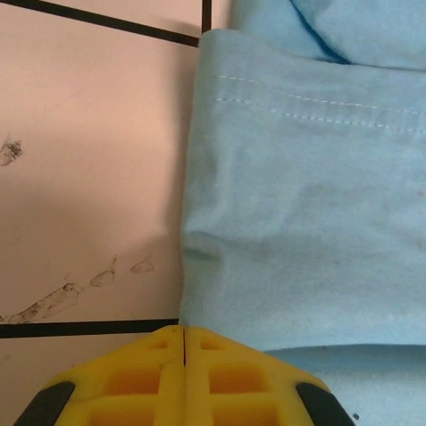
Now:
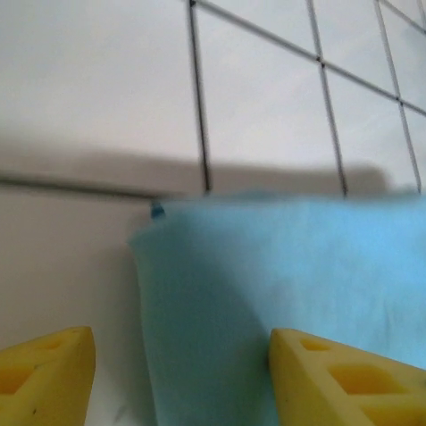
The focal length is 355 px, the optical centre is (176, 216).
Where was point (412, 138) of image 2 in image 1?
out of view
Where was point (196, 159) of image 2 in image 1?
out of view
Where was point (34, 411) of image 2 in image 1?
on the gripper
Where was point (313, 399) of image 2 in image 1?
on the gripper
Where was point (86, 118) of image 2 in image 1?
out of view
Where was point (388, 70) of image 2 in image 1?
out of view
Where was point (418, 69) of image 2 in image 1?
out of view
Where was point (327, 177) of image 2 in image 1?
out of view
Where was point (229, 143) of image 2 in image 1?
out of view
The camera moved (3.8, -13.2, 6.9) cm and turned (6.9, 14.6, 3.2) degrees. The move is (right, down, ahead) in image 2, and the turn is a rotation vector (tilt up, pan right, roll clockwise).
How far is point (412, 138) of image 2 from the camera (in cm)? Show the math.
Match in image 1: out of view, so can't triangulate
Depth by eye ≈ 26.8 cm
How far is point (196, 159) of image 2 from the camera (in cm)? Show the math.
Match in image 1: out of view, so can't triangulate
Depth by eye ≈ 14.3 cm
